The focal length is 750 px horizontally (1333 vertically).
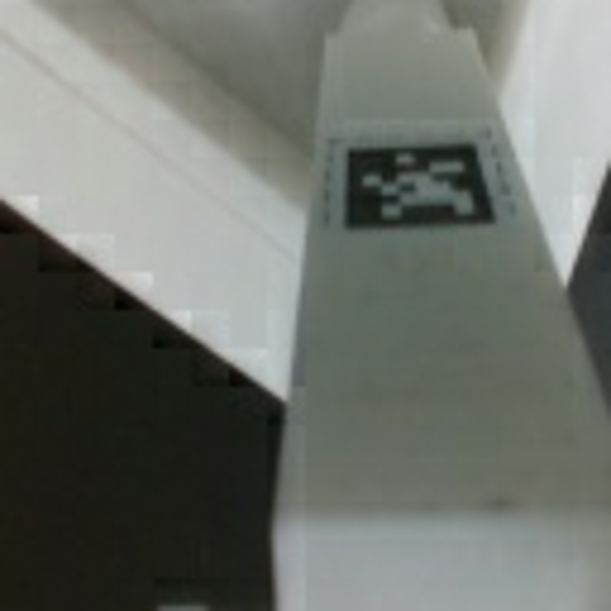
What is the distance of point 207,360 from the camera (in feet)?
0.699

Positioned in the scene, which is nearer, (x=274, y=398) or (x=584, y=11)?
(x=584, y=11)

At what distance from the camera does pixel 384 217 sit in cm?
10.0

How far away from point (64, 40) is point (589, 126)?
0.381 ft

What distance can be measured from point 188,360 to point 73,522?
0.150 ft

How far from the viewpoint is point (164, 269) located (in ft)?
0.586

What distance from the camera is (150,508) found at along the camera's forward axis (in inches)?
8.87

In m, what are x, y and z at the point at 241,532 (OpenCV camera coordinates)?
(-0.019, 0.037, 0.225)

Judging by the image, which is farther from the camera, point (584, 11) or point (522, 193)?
point (584, 11)

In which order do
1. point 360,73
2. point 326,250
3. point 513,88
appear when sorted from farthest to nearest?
point 513,88 → point 360,73 → point 326,250

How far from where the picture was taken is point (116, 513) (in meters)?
0.226

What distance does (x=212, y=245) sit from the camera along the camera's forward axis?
177 mm

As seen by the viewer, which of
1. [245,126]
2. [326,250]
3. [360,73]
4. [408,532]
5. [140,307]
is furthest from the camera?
[140,307]

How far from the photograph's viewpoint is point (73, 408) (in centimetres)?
21.9

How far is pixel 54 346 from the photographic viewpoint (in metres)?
0.215

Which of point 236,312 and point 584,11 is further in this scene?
point 236,312

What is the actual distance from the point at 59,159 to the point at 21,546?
8.5 cm

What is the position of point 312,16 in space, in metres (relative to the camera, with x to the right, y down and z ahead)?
(0.002, -0.041, 0.188)

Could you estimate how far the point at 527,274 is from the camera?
0.278 ft

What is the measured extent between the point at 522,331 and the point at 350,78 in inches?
2.89

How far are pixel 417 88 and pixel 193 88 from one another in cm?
7.0

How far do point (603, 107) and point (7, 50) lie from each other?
13.1cm

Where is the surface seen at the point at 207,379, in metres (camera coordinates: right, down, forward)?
(-0.027, 0.012, 0.214)
